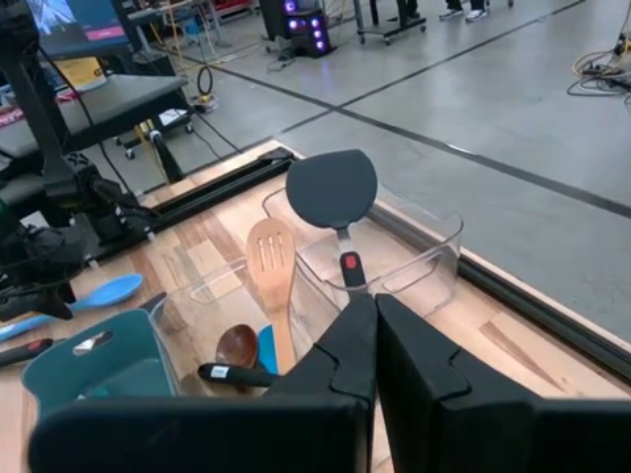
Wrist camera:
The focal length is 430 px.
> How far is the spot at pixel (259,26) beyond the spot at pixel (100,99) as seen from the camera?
around 17.1 ft
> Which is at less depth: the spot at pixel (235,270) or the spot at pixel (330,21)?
the spot at pixel (235,270)
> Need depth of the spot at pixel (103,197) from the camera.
around 2.4 ft
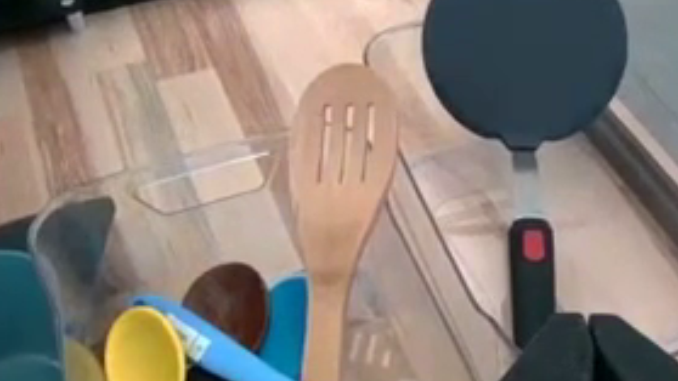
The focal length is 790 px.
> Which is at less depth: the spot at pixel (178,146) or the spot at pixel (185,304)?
the spot at pixel (185,304)
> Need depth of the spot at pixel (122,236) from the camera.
around 1.8 ft
